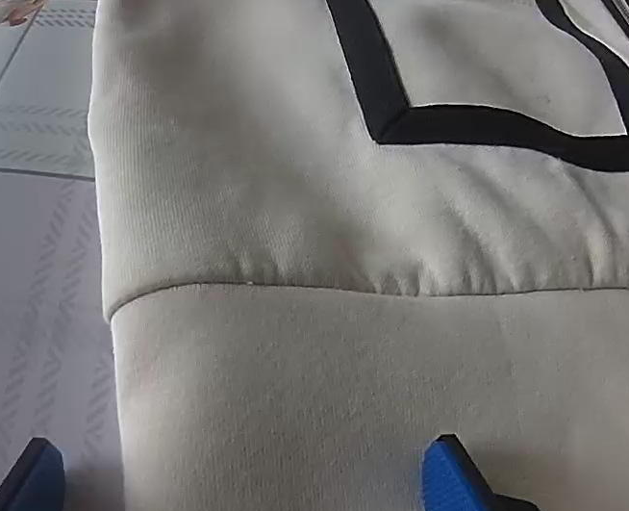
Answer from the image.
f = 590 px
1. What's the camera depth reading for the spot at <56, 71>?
About 18.5 cm.
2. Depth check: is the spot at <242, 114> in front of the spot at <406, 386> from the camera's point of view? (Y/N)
N.
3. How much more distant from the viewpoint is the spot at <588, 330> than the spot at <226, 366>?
About 2.8 cm.
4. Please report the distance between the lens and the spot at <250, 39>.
About 19.2 cm.
